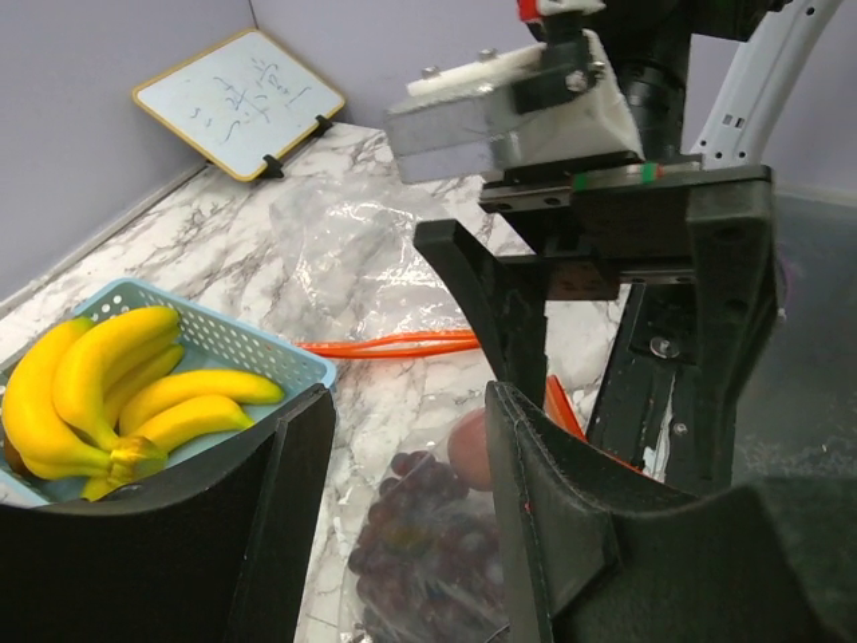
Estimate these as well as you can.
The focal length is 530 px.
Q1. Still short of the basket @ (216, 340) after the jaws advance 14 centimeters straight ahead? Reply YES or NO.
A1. YES.

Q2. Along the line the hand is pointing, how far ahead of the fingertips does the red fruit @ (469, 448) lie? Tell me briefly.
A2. The red fruit @ (469, 448) is 9.8 centimeters ahead.

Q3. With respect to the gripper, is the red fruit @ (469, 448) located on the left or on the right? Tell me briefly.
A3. Right, as far as I can tell.

